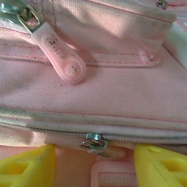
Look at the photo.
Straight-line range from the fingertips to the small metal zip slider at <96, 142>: 15mm.
